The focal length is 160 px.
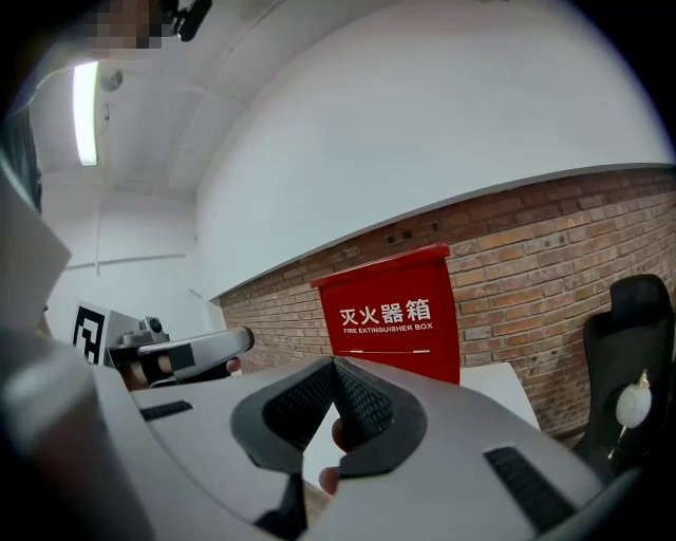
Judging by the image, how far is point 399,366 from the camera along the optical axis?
0.332 metres

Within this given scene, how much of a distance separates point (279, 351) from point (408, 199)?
54.51 inches

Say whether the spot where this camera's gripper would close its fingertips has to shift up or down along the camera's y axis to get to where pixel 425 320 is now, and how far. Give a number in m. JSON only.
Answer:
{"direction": "down", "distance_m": 0.045}

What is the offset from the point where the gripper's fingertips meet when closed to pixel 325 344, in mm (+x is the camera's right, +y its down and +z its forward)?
(-66, 396, 837)

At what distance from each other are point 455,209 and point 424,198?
18.4 cm

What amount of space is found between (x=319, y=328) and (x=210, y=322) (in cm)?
184.9

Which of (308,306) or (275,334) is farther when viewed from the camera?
(275,334)

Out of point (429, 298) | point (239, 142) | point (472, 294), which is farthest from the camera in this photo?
point (239, 142)

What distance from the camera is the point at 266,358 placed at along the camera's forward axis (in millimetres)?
1371

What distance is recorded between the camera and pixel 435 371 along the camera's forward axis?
0.286m

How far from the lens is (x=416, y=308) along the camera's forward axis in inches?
12.00

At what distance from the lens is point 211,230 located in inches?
58.20

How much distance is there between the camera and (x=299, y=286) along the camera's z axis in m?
1.010

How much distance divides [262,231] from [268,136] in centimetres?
68.9

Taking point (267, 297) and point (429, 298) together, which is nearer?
point (429, 298)

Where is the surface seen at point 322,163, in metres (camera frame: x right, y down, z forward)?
(-0.069, -0.512, 0.660)

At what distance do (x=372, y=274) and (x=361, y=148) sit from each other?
0.553m

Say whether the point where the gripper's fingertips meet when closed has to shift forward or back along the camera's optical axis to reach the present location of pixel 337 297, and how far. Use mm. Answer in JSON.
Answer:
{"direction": "forward", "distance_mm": 310}

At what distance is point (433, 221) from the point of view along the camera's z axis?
573 mm

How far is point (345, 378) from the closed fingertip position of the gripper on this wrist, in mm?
24

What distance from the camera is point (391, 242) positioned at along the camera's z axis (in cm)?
67.7

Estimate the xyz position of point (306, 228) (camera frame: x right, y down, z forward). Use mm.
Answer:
(-147, -212, 743)

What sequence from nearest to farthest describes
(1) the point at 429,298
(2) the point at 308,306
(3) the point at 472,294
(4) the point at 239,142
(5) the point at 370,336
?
(1) the point at 429,298, (5) the point at 370,336, (3) the point at 472,294, (2) the point at 308,306, (4) the point at 239,142

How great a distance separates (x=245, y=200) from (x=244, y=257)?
42.9cm

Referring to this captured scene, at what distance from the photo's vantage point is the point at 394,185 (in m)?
0.514

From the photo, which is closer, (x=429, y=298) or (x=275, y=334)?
(x=429, y=298)

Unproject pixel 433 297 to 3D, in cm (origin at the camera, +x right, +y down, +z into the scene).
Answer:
(18.9, 4.8, 28.6)
